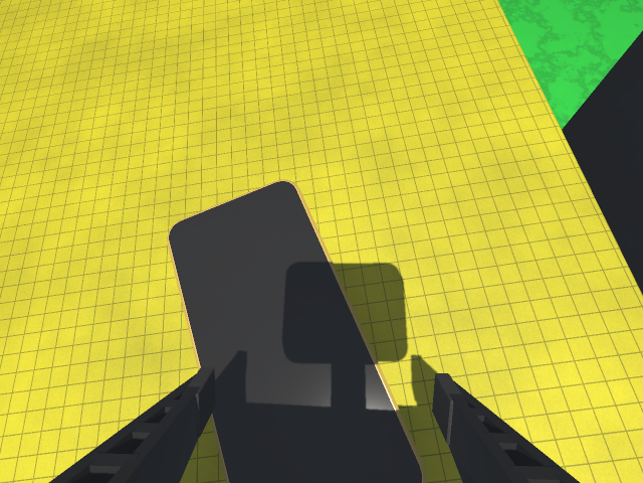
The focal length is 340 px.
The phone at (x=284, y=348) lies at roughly 16 centimeters from the camera.
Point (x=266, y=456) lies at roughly 14 centimeters from the camera.
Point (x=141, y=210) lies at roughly 20 centimeters from the camera.
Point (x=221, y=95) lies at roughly 23 centimeters from the camera.
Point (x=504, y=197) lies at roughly 18 centimeters from the camera.
